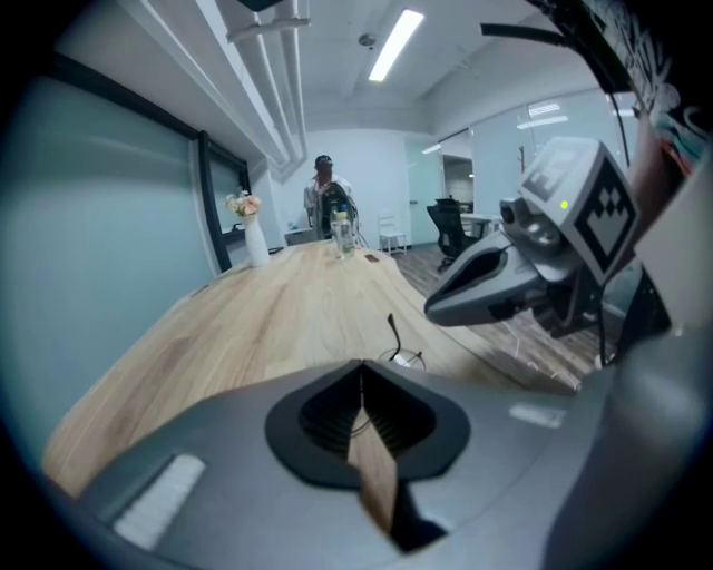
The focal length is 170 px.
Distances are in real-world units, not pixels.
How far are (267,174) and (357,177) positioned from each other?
1.68 meters

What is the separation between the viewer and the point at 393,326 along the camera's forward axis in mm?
242

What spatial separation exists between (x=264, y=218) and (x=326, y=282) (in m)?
1.96

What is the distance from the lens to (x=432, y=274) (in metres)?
2.28

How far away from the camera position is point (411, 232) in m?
3.47

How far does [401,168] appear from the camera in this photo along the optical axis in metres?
2.97

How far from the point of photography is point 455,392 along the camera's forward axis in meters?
0.06

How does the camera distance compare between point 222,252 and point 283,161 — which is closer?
point 222,252

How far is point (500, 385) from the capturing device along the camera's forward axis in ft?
0.41

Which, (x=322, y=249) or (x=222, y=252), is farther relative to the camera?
(x=222, y=252)

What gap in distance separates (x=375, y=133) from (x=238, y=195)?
2.72 meters

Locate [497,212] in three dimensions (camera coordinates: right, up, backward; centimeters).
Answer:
(225.2, 110.9, -219.4)

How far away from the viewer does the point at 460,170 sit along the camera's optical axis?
3134mm

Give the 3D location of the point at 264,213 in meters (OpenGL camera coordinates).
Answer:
(-1.178, 0.826, -1.847)

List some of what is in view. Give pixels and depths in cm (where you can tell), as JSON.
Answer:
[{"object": "flower vase", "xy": [248, 224], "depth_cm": 65.3}, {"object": "standing person", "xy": [325, 193]}, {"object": "glasses", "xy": [401, 355]}]

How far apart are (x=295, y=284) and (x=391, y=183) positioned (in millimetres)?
3314

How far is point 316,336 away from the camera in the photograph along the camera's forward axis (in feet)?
0.79

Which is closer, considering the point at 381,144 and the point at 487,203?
the point at 487,203
